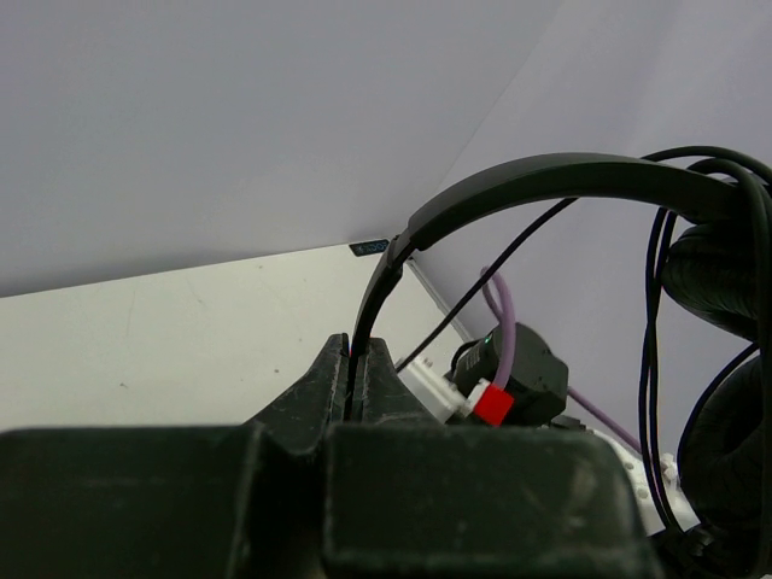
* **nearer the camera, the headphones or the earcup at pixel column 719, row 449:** the headphones
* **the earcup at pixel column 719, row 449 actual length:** 0.044 m
